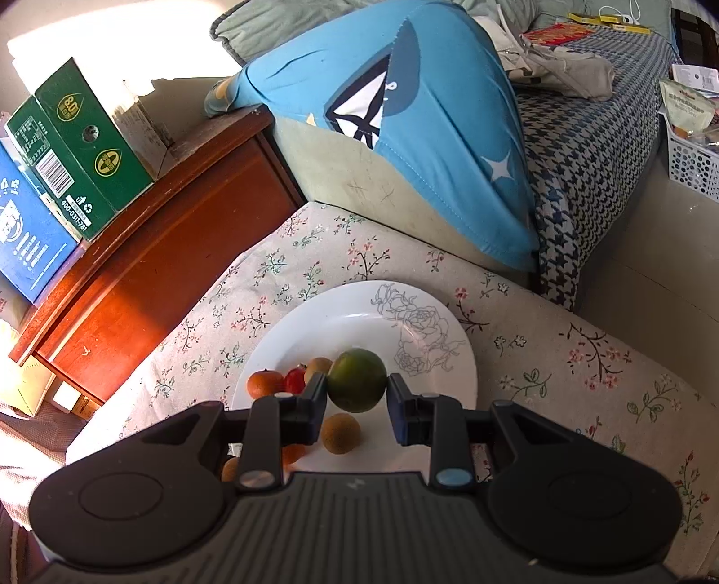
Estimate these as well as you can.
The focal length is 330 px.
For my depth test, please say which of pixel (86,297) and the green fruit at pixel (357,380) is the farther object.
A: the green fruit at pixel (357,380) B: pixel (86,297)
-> B
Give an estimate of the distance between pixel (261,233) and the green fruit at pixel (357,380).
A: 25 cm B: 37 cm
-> B
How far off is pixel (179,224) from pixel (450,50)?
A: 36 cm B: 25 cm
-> A
